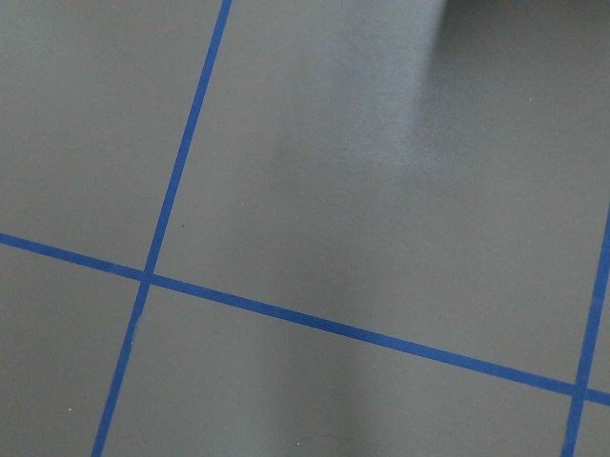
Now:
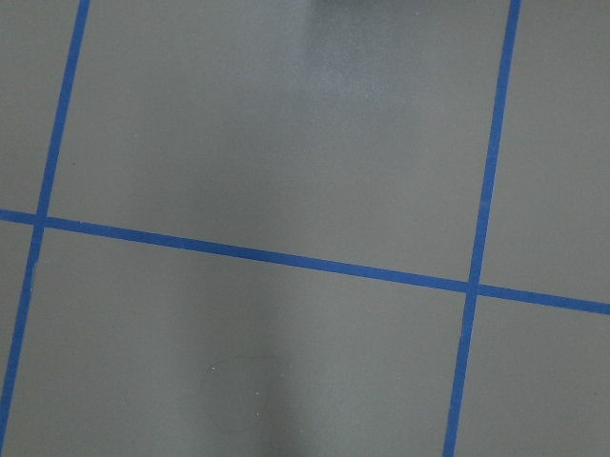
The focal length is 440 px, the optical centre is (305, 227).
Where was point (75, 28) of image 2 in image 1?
[195, 100]
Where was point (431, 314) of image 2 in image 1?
[530, 415]
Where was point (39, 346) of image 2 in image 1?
[133, 398]
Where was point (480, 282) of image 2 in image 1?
[589, 386]
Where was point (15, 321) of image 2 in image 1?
[114, 371]
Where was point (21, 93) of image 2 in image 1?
[142, 158]
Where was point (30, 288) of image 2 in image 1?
[130, 341]
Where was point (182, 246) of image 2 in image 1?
[275, 314]
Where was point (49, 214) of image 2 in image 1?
[155, 272]
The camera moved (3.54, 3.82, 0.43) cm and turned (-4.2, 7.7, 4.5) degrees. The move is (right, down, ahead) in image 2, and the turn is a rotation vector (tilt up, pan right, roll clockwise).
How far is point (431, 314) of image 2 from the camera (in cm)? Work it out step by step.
In image 1: (530, 415)
Lens distortion: small
With the camera's turn undone = (530, 415) rotated by (4.2, -7.7, -4.5) degrees = (467, 354)
Parallax in y = 354 - 314 = 40 px
Pixels from centre = 354 - 227 = 127 px
Depth = (focal length * move down - pixels from centre * move ahead) / parallax = (440 * 3.82 - 127 * 0.43) / 40 = (1680.8 - 54.61) / 40 = 1626.19 / 40 = 40.7 cm
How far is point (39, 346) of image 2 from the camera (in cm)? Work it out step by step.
In image 1: (133, 398)
Lens distortion: small
With the camera's turn undone = (133, 398) rotated by (4.2, -7.7, -4.5) degrees = (80, 387)
Parallax in x = 80 - 39 = 41 px
Pixels from centre = 80 - 305 = -225 px
Depth = (focal length * move right - pixels from centre * move ahead) / parallax = (440 * 3.54 - (-225) * 0.43) / 41 = (1557.6 - (-96.75)) / 41 = 1654.35 / 41 = 40.3 cm
